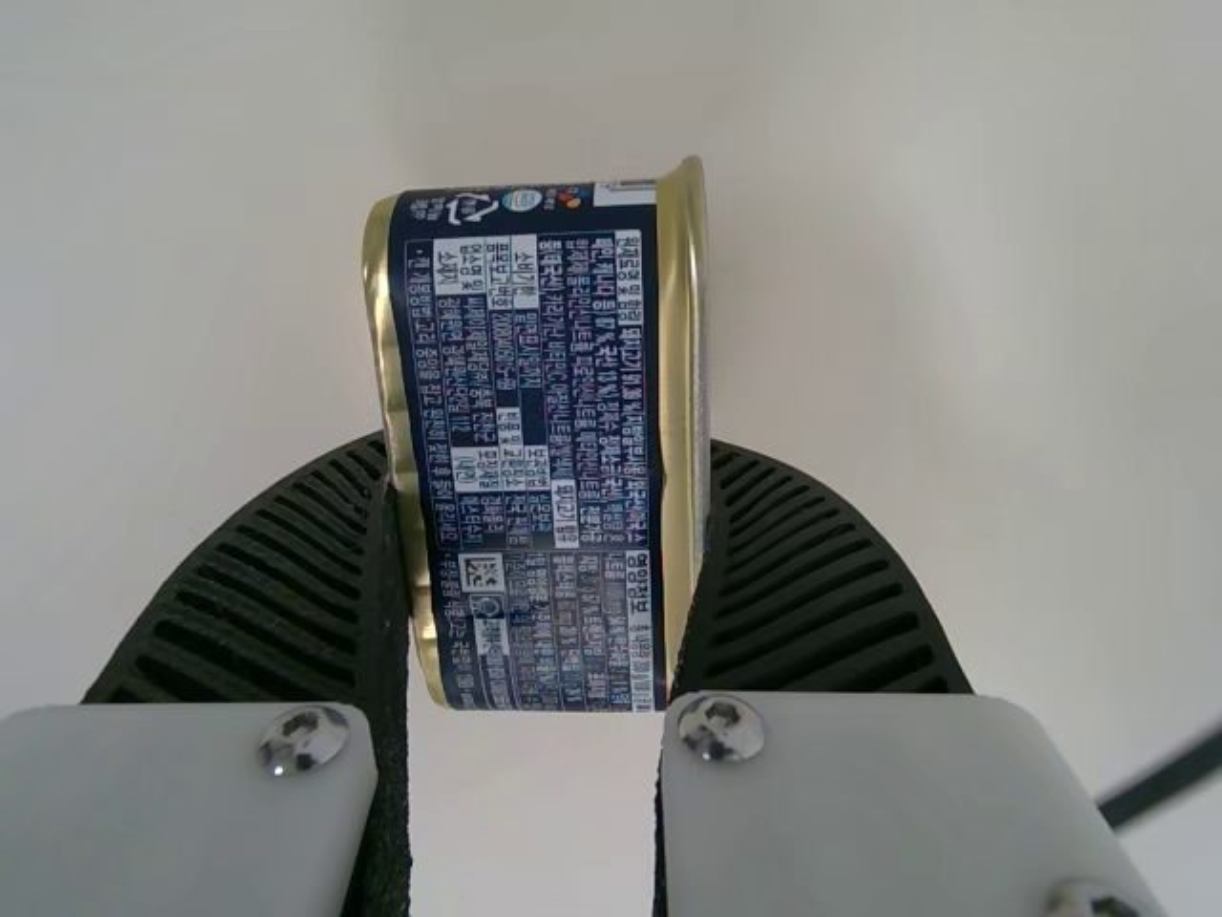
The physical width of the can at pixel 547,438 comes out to 4.5 centimetres.
